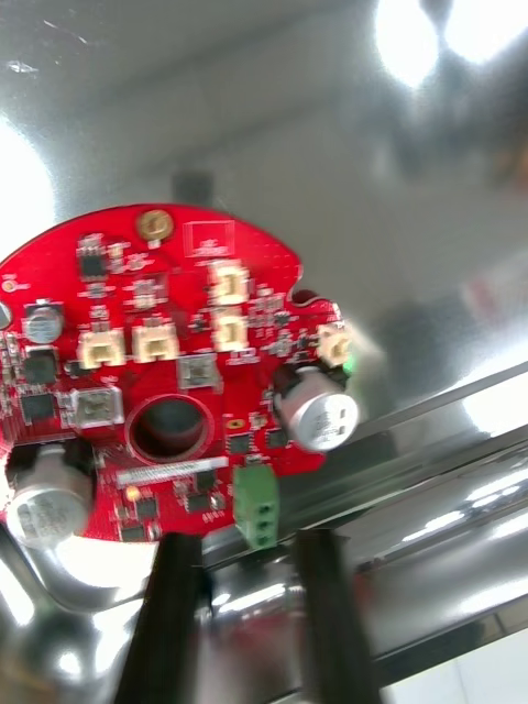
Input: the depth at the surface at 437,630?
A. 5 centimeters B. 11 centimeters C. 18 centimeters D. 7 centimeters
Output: B.
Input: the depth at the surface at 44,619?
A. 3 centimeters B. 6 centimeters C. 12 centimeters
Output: C.
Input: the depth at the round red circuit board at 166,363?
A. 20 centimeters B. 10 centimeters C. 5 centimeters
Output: B.
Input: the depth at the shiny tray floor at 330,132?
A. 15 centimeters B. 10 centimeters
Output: B.
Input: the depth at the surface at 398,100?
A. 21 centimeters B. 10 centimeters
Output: B.
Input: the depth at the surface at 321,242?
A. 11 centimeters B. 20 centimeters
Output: A.
